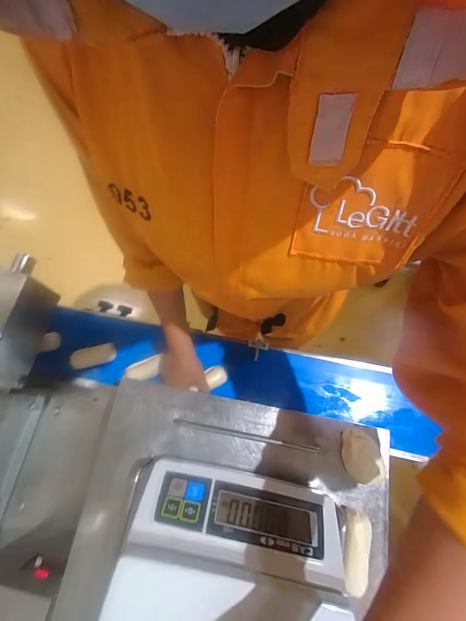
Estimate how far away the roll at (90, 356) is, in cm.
65.7
